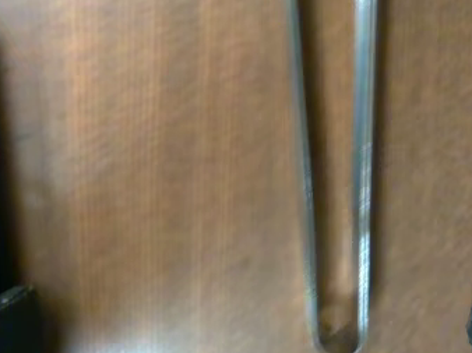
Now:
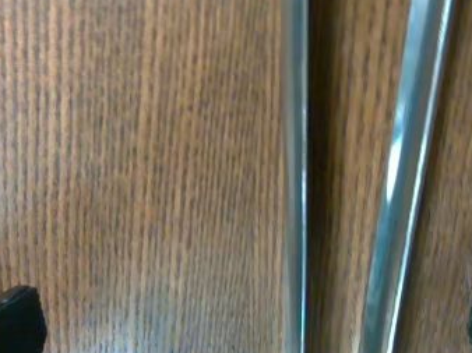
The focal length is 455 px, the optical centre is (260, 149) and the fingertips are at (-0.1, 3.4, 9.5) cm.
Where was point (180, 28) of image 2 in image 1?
[222, 31]
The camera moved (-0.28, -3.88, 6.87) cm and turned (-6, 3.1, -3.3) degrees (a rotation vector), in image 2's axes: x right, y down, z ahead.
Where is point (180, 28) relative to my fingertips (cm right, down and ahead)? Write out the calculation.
Match in image 1: (222, 31)
Lens distortion: small
Corrected for the turn = (222, 31) rotated by (6, -3.1, 3.3) degrees = (204, -25)
Disparity in y = -25 - 28 = -53 px
Pixels from centre = -25 - 149 = -174 px
Depth = (focal length * move down - pixels from centre * move ahead) / disparity = (455 * (-3.88) - (-174) * 6.87) / (-53) = (-1765.4 - (-1195.38)) / (-53) = -570.02 / (-53) = 10.8 cm
Right of the camera = (x - centre x) * depth / focal length = (180 - 260) * 10.8 / 455 = -1.9 cm
Down from the camera = (y - centre y) * depth / focal length = (28 - 149) * 10.8 / 455 = -2.9 cm
Offset = (right, down, depth) - fingertips = (-1.9, -2.9, 10.8) - (-0.1, 3.4, 9.5) = (-1.8, -6.3, 1.3) cm
Is that point where the fingertips would close? no
